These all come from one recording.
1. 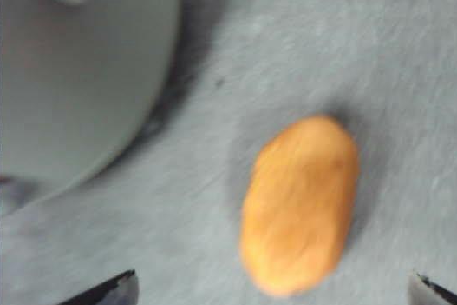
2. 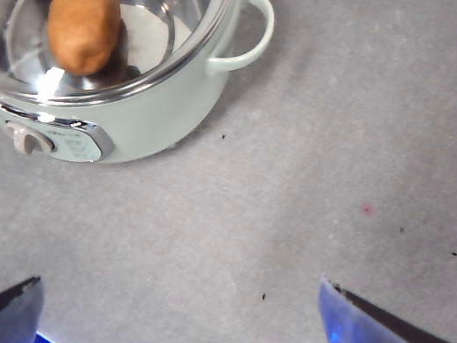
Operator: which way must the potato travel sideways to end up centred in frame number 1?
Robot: left
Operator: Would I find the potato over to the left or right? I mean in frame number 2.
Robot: left
